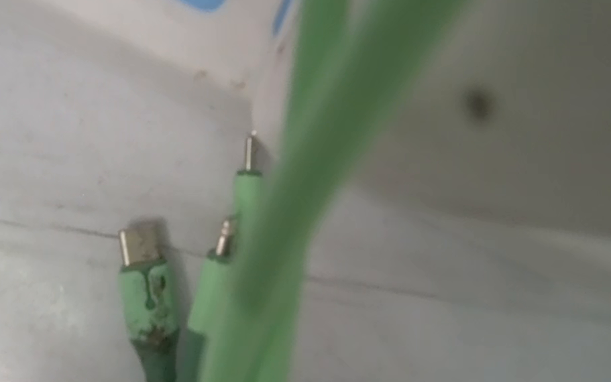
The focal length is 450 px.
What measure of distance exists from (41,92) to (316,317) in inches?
2.90

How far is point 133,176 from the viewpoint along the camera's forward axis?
0.088 meters

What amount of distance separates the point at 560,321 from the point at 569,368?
1.0 centimetres

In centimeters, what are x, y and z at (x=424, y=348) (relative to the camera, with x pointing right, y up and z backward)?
(2.4, -3.2, -11.1)

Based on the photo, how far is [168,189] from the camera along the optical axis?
9.1 cm

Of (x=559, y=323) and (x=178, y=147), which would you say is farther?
(x=559, y=323)

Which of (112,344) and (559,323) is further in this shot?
(559,323)

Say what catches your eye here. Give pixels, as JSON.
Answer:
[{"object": "green cable", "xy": [242, 339]}]

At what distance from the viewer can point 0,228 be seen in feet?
0.261

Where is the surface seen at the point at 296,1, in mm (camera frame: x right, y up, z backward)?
(-2, 27, -72)

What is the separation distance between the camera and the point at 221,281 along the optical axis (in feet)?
0.312

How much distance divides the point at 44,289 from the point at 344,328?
65 mm

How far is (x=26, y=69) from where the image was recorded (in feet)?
0.262

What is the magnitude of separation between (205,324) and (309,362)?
2.4 centimetres

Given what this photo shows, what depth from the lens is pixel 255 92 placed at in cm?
6.9

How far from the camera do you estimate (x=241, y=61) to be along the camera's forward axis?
68 mm

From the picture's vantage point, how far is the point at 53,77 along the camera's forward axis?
8.2 centimetres

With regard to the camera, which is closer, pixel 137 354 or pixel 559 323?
pixel 137 354
